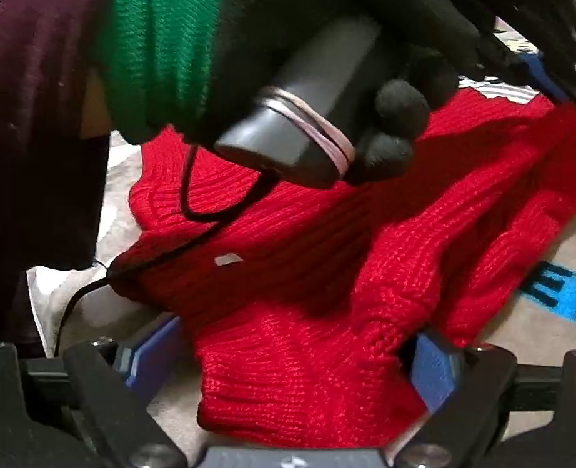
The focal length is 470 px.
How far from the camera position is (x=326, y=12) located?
0.483 feet

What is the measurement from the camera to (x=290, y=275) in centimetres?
20.4

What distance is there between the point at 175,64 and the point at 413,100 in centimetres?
8.3

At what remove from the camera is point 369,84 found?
158mm

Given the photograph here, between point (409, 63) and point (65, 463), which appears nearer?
point (65, 463)

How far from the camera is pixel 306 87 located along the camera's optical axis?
0.491ft

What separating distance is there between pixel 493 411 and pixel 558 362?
0.107 m

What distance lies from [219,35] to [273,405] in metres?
0.124

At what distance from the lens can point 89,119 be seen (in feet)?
0.471

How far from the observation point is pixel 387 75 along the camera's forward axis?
0.162 m

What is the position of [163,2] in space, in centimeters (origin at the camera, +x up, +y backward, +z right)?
(7.6, -13.7, -4.1)

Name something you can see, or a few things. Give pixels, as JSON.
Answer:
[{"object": "cable", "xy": [147, 265]}, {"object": "sweater", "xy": [359, 254]}]

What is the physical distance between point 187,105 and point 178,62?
1.5cm

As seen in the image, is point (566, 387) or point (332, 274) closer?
point (566, 387)

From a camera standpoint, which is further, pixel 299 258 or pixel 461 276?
pixel 299 258

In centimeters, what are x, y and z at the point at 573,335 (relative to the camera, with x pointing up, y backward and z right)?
(-4.3, -16.1, 11.6)

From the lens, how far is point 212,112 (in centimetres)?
15.1

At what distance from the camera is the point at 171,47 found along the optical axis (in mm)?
139
